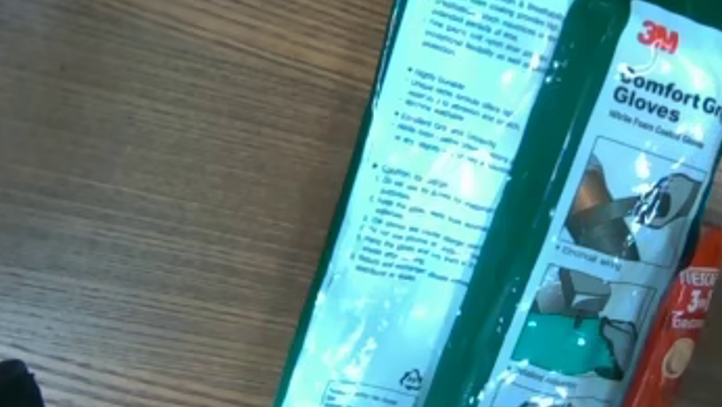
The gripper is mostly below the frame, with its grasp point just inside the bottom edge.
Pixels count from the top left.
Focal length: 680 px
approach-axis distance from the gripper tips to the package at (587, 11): 152mm
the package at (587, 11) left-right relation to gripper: right
